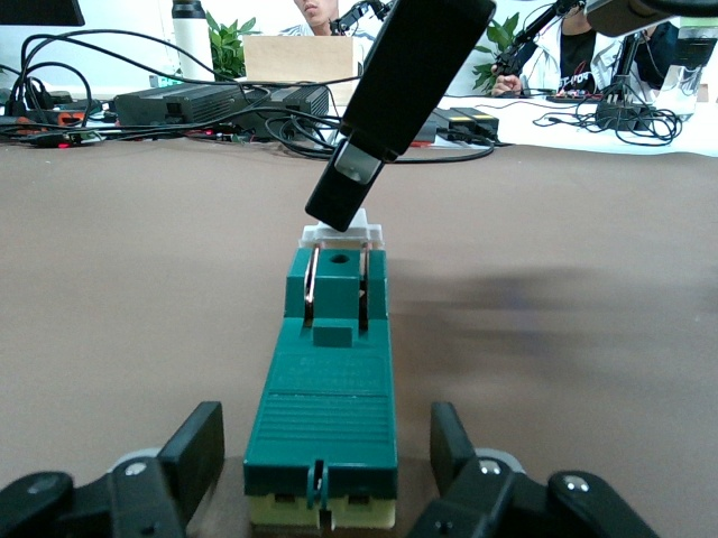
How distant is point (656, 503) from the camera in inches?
5.51

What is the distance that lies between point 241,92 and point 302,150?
22.1 centimetres

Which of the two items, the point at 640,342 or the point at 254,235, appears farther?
the point at 254,235

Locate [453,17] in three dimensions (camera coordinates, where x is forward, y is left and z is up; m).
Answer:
(0.152, -0.032, 0.090)

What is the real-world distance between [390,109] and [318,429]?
122mm

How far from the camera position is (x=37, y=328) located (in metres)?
0.22

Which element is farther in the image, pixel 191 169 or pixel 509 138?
pixel 509 138

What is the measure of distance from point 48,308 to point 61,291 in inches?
0.72

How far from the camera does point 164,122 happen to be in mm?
656

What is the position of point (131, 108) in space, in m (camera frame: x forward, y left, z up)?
(0.656, 0.351, 0.253)

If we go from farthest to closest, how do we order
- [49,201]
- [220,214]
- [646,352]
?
[49,201] > [220,214] > [646,352]

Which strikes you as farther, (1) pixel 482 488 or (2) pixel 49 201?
(2) pixel 49 201

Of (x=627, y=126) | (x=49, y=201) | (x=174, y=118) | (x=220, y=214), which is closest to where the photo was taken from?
(x=220, y=214)

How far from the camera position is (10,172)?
18.51 inches

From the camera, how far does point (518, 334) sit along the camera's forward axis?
22.1cm

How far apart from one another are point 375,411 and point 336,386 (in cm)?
1.7

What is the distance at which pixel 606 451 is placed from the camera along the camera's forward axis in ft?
0.52

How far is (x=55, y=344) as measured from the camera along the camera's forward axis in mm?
210

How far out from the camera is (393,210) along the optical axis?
37.6 cm

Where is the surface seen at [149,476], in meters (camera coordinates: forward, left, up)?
(0.105, 0.052, -0.050)

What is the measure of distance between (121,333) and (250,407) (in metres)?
0.09

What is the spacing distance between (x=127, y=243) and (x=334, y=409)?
24.7 centimetres

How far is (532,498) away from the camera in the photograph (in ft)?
0.35
